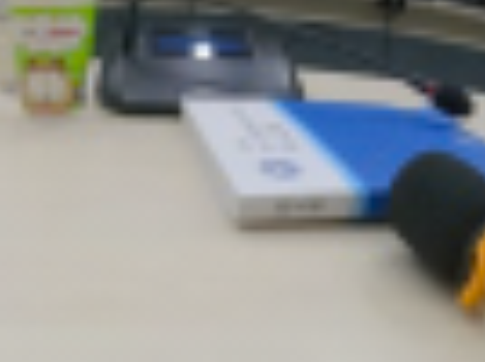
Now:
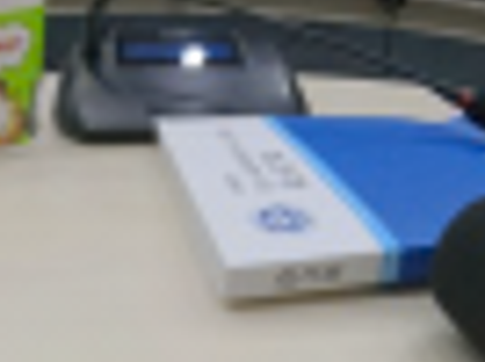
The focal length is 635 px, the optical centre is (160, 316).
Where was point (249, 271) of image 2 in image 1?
[256, 199]
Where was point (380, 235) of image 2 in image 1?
[352, 182]
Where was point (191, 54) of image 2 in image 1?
[209, 47]
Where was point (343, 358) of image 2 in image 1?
[322, 264]
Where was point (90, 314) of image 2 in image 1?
[137, 229]
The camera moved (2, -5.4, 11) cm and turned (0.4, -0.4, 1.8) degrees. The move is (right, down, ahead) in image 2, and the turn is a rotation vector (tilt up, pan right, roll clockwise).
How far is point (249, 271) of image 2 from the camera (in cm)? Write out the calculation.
Match in image 1: (256, 199)
Lens distortion: small
With the camera's turn undone = (256, 199) rotated by (-0.4, 0.4, -1.8) degrees = (257, 200)
Disparity in y = 200 - 271 = -71 px
Pixels from centre = 200 - 316 = -116 px
Depth = (focal length * move down - pixels from centre * move ahead) / disparity = (635 * (-5.4) - (-116) * 11) / (-71) = (-3429 - (-1276)) / (-71) = -2153 / (-71) = 30.3 cm
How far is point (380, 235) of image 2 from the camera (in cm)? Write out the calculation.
Match in image 1: (352, 182)
Lens distortion: too large to triangulate
Depth ~ 32.0 cm
